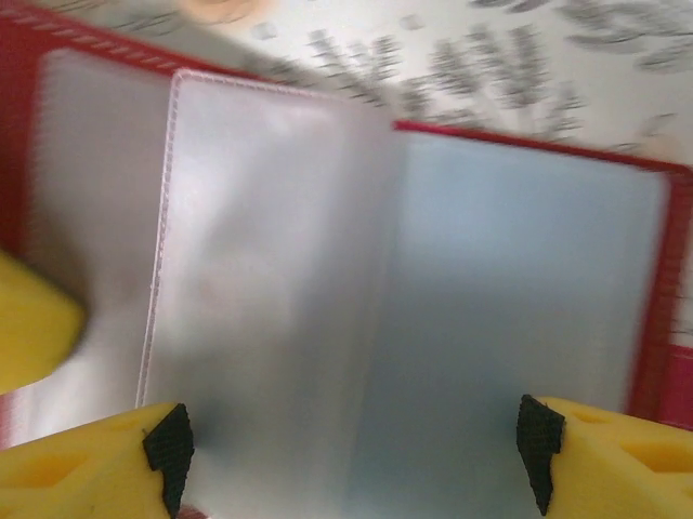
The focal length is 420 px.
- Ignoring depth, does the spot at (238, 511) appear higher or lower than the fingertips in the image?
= lower
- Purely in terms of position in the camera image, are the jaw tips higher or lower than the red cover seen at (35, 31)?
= lower
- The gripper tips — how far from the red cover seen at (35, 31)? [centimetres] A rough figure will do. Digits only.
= 13
